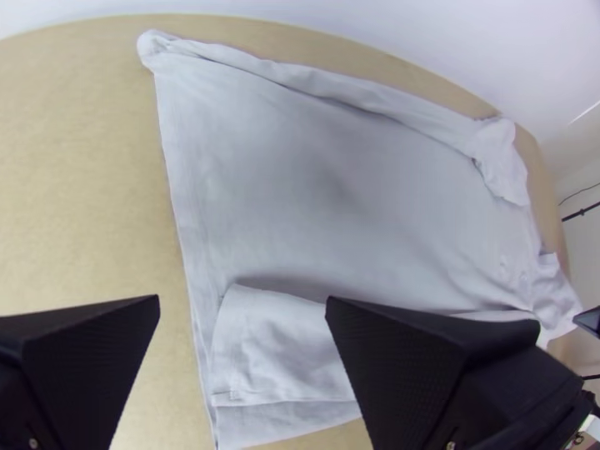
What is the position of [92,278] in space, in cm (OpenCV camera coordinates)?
(-13.8, 3.7, 15.6)

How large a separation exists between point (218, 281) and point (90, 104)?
0.629 ft

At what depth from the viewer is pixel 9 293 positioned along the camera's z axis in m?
0.123

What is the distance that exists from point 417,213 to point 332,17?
27.9 cm

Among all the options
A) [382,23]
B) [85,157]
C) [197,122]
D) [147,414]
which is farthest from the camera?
[382,23]

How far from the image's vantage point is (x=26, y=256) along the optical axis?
0.137 m

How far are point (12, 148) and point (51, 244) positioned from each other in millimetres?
106

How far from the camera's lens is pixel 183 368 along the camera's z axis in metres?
0.165

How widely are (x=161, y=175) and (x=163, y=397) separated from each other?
0.534 ft

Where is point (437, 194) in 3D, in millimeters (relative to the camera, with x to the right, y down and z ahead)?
(161, -35, 307)

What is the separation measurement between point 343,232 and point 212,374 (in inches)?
5.95

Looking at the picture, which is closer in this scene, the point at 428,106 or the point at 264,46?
the point at 264,46

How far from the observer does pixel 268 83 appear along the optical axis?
0.261 m

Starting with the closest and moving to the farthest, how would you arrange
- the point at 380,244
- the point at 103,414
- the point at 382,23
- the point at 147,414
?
the point at 103,414 < the point at 147,414 < the point at 380,244 < the point at 382,23

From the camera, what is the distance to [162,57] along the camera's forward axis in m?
0.226

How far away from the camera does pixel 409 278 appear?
10.11 inches

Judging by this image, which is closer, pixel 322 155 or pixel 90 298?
pixel 90 298

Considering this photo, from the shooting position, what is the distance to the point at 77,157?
17.2cm

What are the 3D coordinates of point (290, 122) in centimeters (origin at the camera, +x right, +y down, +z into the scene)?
(-0.6, -9.5, 25.4)

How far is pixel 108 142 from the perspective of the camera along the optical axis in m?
0.185

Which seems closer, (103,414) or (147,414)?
(103,414)

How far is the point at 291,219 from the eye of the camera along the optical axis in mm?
225

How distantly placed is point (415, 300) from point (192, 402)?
210 mm
